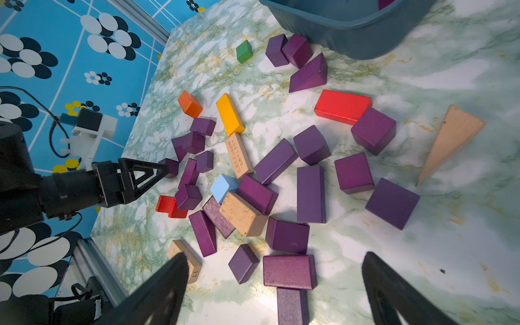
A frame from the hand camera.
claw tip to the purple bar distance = 11 cm
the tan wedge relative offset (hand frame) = Right by 14 cm, then up by 4 cm, then forward by 7 cm
